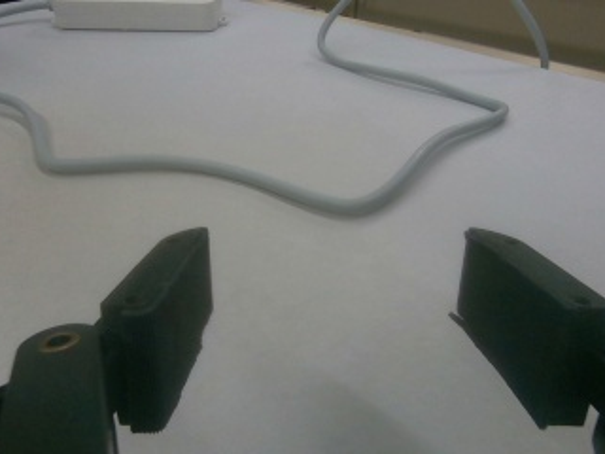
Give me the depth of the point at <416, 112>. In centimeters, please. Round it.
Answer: 29 centimeters
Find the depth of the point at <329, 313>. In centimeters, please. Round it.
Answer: 16 centimeters
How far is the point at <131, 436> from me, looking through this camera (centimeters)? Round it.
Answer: 11 centimeters
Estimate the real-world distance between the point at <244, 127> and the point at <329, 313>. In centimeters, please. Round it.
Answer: 15 centimeters
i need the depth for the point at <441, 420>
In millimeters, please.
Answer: 132 millimeters
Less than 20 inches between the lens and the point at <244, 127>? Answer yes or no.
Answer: yes
